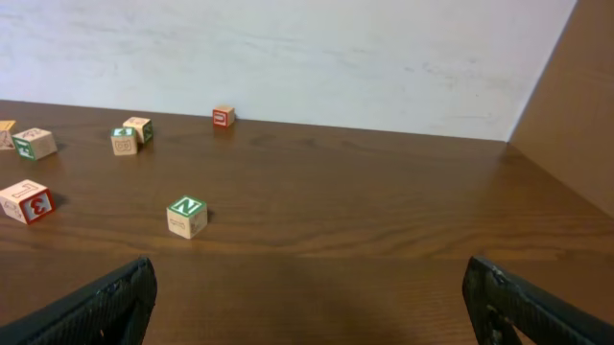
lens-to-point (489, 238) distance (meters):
0.39
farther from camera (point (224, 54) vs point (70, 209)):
point (224, 54)
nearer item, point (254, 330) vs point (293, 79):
point (254, 330)
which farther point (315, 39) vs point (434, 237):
point (315, 39)
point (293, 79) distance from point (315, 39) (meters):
0.08
